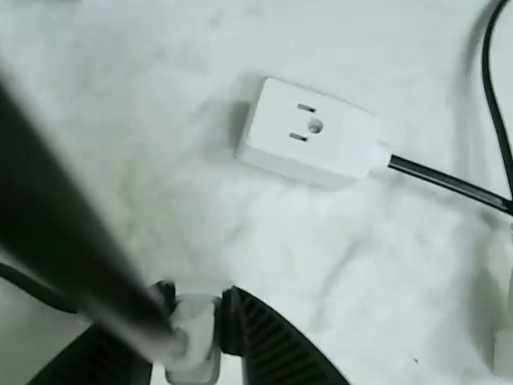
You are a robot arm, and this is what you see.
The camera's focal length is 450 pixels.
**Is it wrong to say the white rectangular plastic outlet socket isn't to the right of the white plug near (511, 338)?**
no

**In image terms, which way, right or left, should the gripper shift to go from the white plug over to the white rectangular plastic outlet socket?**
left

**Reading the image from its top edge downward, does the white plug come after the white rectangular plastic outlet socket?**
yes

